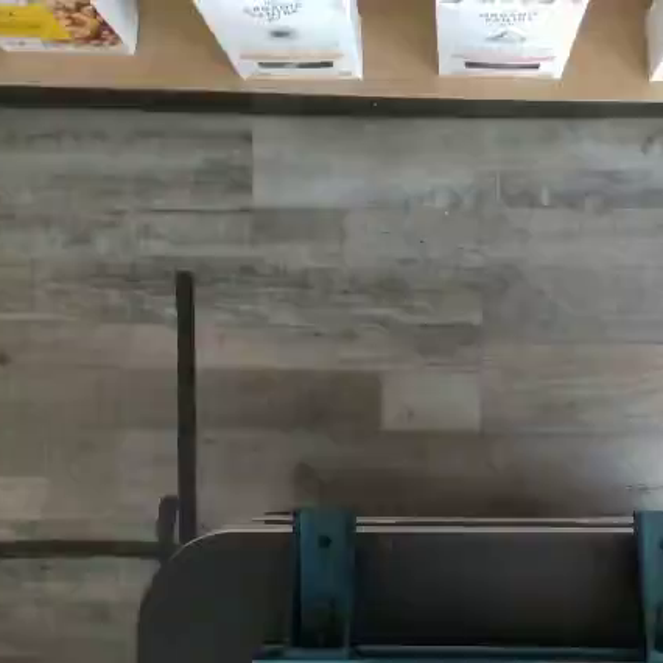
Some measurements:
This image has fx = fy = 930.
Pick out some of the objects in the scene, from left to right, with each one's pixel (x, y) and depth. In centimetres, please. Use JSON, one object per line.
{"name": "white box", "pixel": [260, 38], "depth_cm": 81.8}
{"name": "white box", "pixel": [503, 38], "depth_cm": 80.9}

